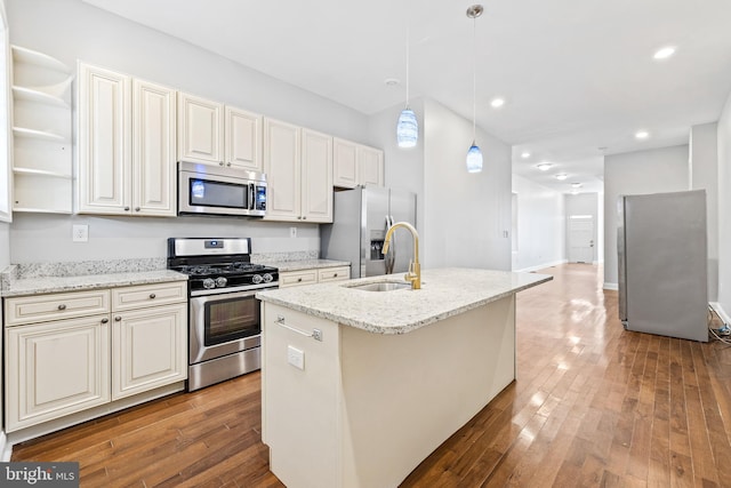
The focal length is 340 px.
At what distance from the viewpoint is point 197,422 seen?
215 cm

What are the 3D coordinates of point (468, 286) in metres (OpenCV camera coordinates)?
(0.60, 0.25, 1.99)

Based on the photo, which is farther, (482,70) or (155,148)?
(482,70)

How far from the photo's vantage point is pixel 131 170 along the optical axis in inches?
99.5

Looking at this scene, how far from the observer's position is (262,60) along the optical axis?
3320 mm

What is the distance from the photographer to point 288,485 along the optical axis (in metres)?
1.58

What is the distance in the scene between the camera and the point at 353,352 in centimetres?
137

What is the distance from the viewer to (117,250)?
2.68m

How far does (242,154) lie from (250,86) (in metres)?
0.87

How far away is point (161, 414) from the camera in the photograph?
7.37 ft

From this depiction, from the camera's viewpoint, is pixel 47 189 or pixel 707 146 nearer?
pixel 47 189

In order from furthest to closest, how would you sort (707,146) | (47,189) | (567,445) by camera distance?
(707,146)
(47,189)
(567,445)

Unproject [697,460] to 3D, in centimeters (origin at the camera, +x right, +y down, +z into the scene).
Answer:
(174, 113, 178)

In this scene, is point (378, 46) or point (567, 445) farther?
point (378, 46)

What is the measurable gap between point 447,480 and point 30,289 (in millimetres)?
2433

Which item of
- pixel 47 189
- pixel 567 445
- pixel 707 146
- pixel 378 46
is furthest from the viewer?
pixel 707 146

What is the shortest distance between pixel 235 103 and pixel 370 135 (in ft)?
6.09

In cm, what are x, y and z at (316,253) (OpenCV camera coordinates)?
(-59, 11, 412)

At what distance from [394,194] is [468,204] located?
1705 mm

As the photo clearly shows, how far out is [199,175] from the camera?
2832 mm

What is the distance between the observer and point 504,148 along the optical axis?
20.1ft

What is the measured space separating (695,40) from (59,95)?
5118 mm

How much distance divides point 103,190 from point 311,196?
180 cm
